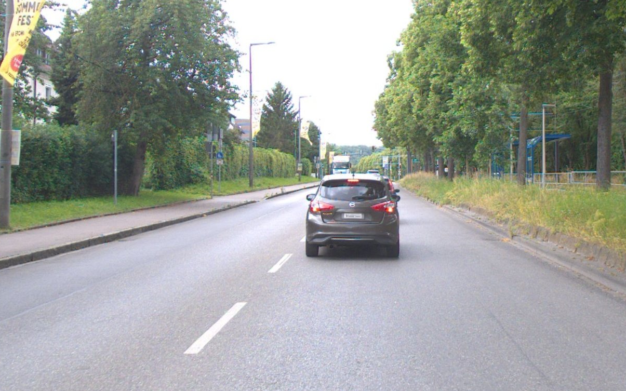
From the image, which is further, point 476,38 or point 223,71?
point 223,71

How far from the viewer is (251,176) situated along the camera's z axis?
79.6 meters

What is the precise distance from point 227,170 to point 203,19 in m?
27.8

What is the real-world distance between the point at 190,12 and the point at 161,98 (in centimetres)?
405

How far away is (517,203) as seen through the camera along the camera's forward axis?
22.7 metres

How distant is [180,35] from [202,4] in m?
1.81

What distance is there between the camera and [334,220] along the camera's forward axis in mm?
15070

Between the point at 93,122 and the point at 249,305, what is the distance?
1275 inches

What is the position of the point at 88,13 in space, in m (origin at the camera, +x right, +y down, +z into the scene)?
(-10.32, -8.04, 39.71)

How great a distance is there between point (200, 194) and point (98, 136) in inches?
401

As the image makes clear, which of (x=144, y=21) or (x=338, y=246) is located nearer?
(x=338, y=246)

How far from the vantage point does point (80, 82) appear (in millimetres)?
37567

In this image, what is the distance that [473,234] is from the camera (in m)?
22.2

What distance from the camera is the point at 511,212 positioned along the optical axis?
22.3m

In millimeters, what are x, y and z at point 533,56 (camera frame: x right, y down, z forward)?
(5968, -3600, 22236)

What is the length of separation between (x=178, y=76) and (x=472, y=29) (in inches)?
706

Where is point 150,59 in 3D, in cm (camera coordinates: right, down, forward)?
(-696, -558, 3683)

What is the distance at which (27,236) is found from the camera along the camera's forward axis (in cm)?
2125

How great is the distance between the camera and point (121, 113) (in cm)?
3698

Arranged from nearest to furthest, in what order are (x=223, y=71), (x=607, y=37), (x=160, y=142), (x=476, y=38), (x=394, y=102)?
(x=607, y=37) → (x=476, y=38) → (x=223, y=71) → (x=160, y=142) → (x=394, y=102)

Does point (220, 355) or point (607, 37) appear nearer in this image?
point (220, 355)

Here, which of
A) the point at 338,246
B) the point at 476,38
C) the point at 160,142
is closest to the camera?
the point at 338,246

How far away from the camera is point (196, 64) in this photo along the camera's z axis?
1472 inches
